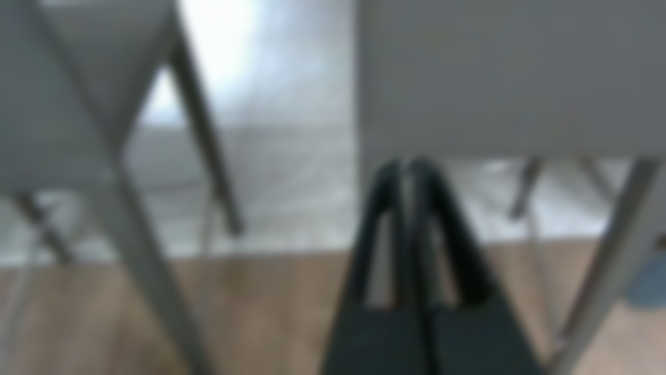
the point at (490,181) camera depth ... 45.2 inches
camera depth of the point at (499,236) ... 39.6 inches
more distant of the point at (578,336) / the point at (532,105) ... the point at (578,336)
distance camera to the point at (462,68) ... 14.4 inches
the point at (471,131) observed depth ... 16.1 inches
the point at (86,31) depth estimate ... 22.8 inches
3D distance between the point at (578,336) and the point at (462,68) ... 19.8 inches
